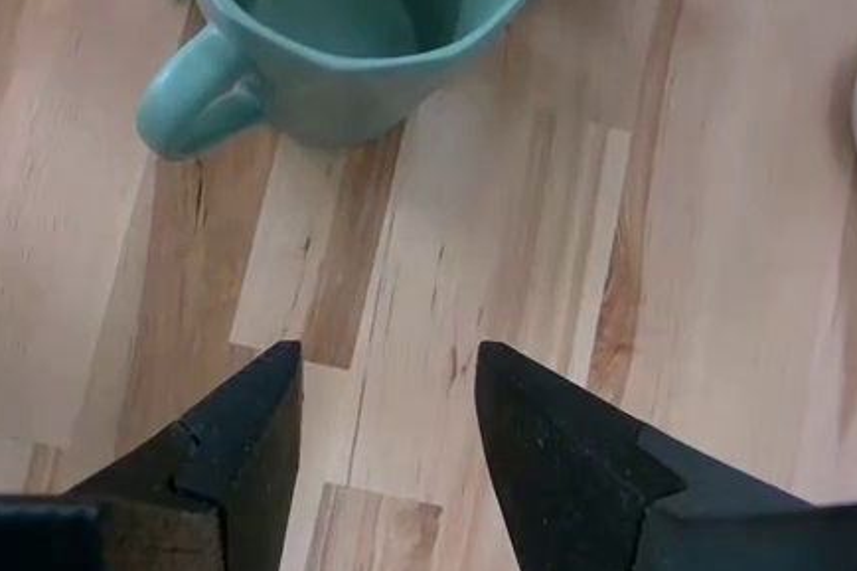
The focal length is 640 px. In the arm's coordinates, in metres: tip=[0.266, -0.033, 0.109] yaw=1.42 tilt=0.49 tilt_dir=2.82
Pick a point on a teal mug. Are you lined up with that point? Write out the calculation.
Teal mug: at (334, 8)
Spot straight below the gripper: (340, 360)
Error right in the image ~ -0.002 m
Error up in the image ~ 0.128 m
Image right, in the arm's axes = (cos(yaw), sin(yaw)) = (cos(1.42), sin(1.42)) = (0.150, 0.989)
Image up, in the arm's axes = (-sin(yaw), cos(yaw)) = (-0.989, 0.150)
Move = error right * image right + error up * image up = -0.002 * (0.150, 0.989) + 0.128 * (-0.989, 0.150) = (-0.127, 0.017) m
New position = tip + move = (0.266, -0.033) + (-0.127, 0.017) = (0.139, -0.016) m
Distance to move = sqrt((-0.127)**2 + 0.017**2) = 0.128 m
Lined up (within 0.02 m)? 0.128 >= 0.02, so no
